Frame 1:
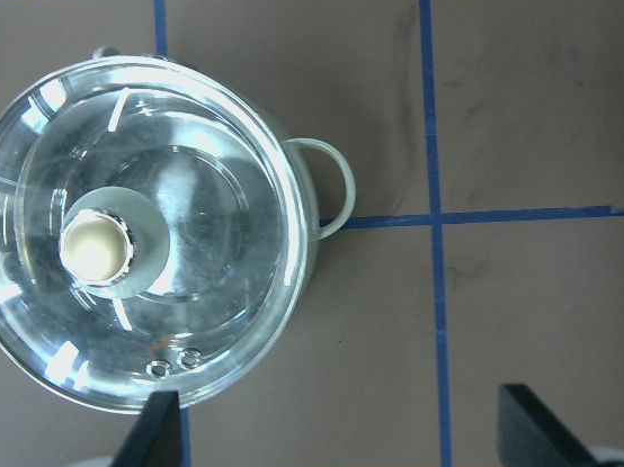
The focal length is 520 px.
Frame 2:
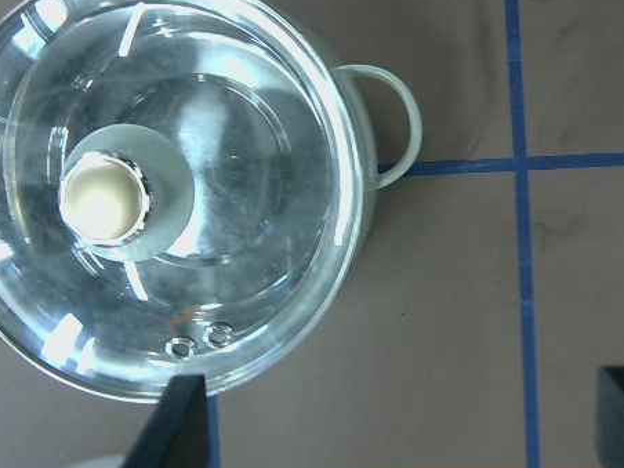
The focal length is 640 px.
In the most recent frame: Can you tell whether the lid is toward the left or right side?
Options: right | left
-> left
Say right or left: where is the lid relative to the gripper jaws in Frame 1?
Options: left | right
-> left
